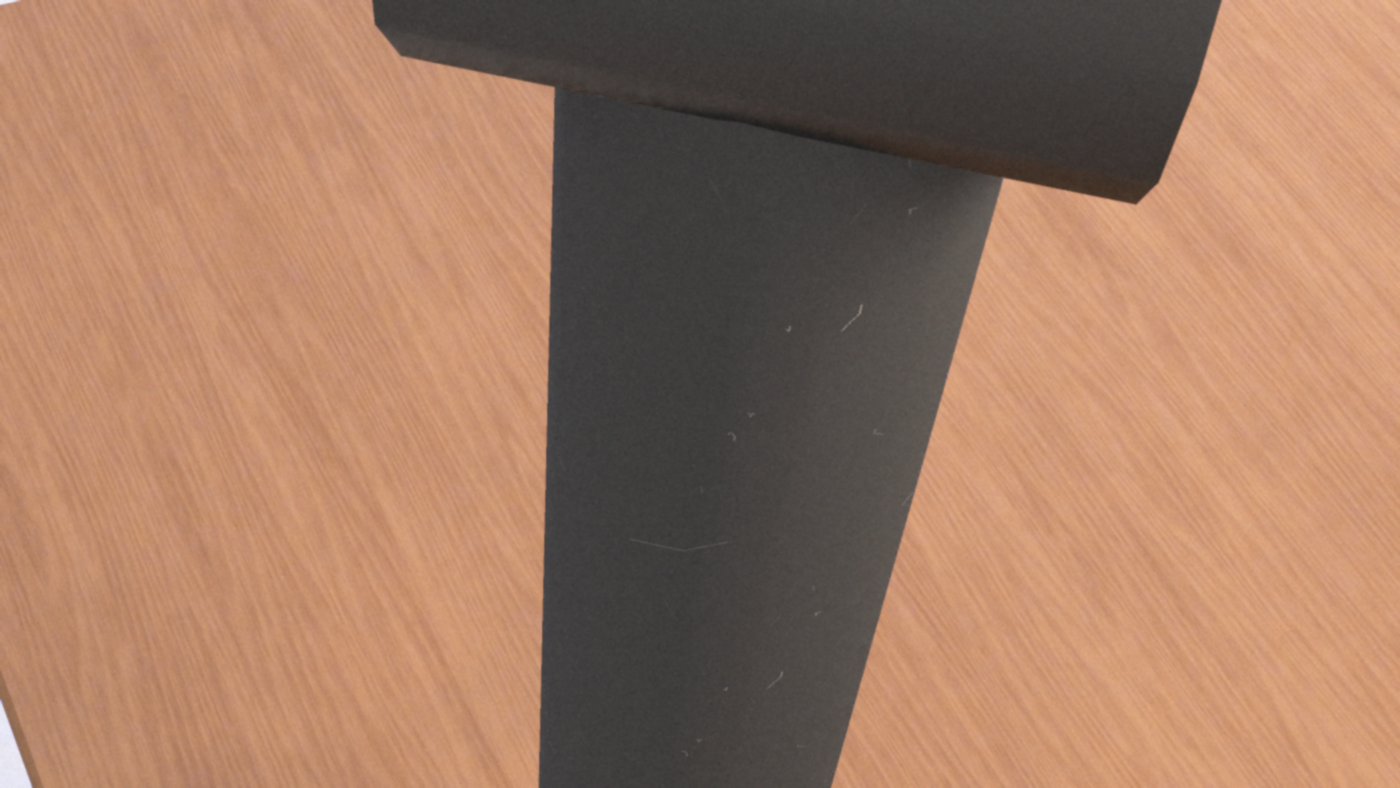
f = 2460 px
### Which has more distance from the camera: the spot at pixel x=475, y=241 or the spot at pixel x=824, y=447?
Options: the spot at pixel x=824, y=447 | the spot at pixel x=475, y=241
the spot at pixel x=475, y=241

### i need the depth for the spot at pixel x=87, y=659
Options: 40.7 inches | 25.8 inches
40.7 inches

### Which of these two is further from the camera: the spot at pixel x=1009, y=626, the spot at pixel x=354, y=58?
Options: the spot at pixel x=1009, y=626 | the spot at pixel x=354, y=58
the spot at pixel x=354, y=58

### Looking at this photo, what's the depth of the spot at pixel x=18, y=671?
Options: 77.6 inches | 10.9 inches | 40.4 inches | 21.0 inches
40.4 inches

